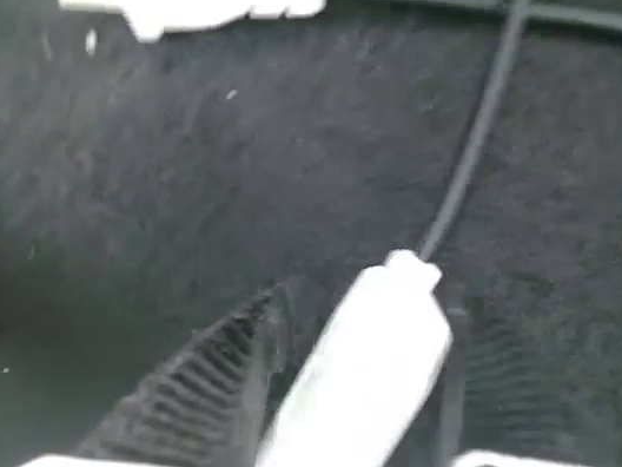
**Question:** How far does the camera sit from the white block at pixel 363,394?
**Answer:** 4.5 inches

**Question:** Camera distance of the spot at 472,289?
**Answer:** 5.1 inches

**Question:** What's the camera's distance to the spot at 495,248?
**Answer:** 5.0 inches

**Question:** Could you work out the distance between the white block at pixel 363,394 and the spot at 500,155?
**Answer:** 2.4 inches

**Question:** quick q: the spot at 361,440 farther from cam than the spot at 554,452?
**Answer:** yes

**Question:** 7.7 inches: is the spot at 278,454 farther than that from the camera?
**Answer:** no

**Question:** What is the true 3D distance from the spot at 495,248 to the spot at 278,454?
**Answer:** 2.7 inches

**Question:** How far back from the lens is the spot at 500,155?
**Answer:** 4.7 inches

